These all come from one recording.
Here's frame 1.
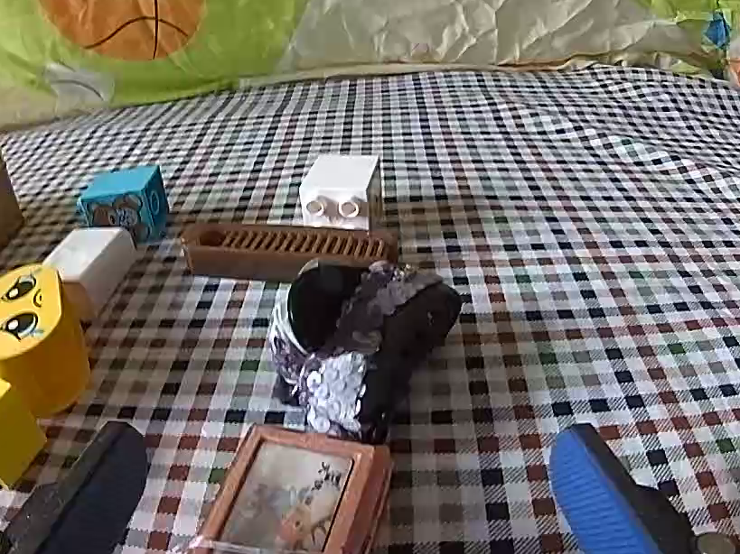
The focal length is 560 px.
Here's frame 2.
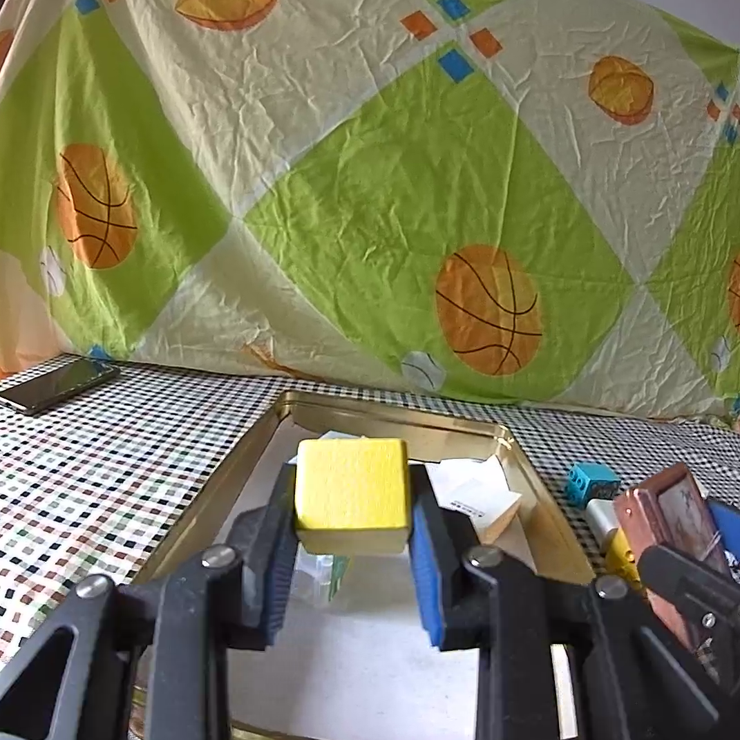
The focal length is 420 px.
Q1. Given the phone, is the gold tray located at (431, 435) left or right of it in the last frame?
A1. right

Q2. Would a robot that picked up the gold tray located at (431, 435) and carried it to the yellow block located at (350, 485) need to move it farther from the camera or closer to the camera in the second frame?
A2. closer

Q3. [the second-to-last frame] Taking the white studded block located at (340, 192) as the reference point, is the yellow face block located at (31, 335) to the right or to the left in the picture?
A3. left

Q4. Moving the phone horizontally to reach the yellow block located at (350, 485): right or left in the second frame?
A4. right

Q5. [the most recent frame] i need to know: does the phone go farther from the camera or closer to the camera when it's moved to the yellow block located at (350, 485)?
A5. closer

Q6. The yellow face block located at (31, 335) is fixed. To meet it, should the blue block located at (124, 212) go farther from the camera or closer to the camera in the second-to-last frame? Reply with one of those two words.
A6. closer

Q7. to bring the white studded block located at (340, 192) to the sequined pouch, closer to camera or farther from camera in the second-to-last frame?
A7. closer

